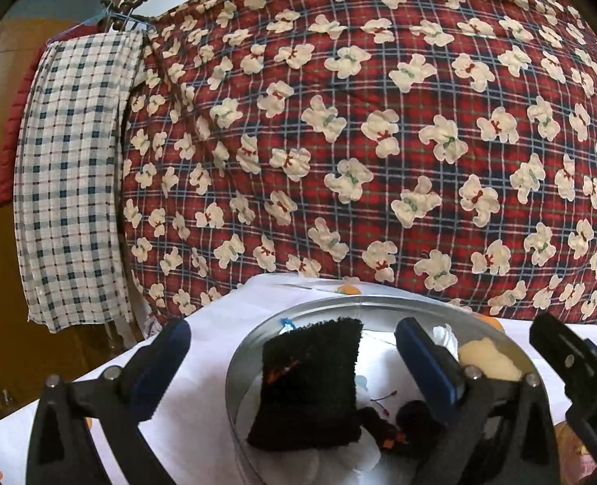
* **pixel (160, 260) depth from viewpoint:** 611 millimeters
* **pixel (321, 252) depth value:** 450 millimeters
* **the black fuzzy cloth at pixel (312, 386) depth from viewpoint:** 140 millimeters
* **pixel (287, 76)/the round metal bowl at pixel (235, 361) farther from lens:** Pixel (287, 76)
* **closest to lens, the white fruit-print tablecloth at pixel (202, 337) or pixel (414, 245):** The white fruit-print tablecloth at pixel (202, 337)
